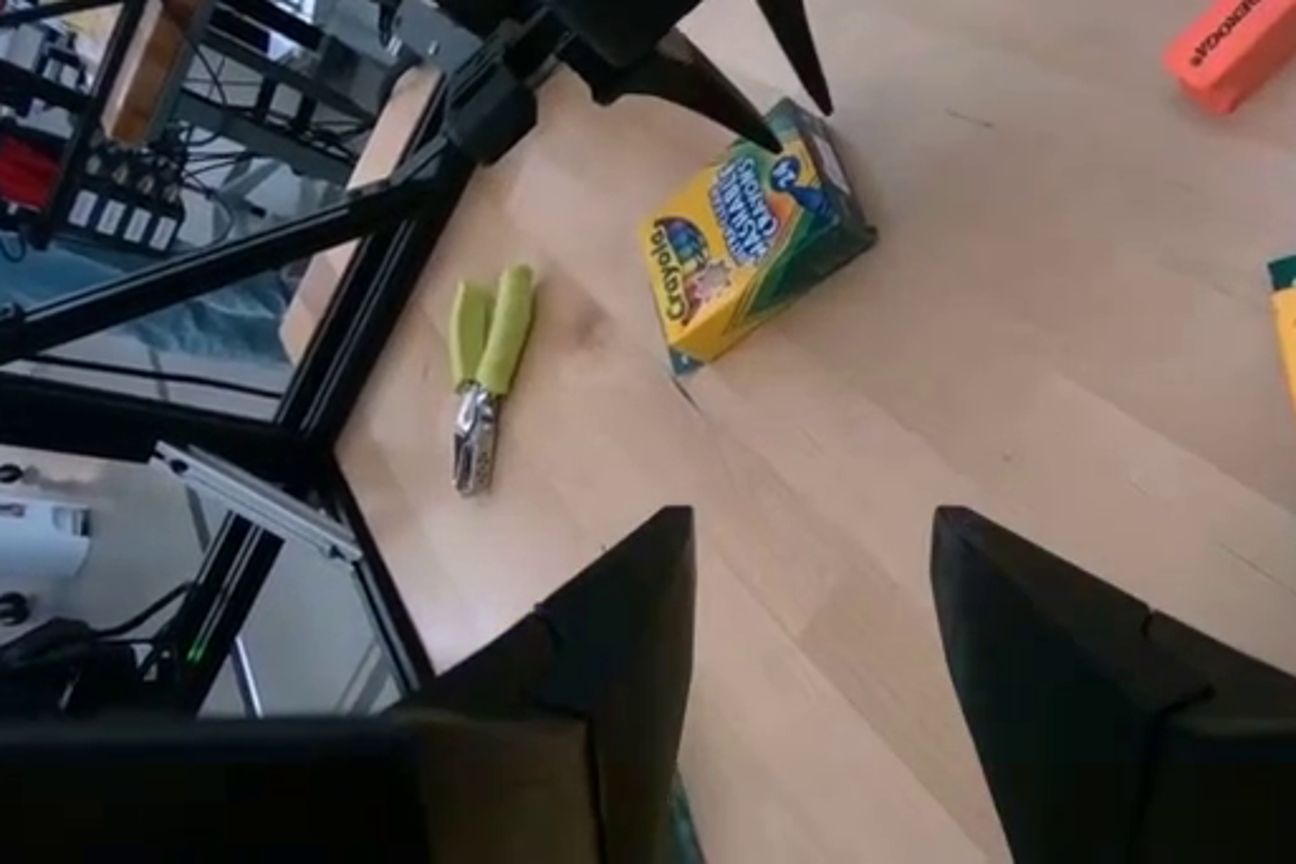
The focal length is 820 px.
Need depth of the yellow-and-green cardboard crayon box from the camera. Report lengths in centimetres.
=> 34.8
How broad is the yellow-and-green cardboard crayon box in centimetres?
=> 10.2
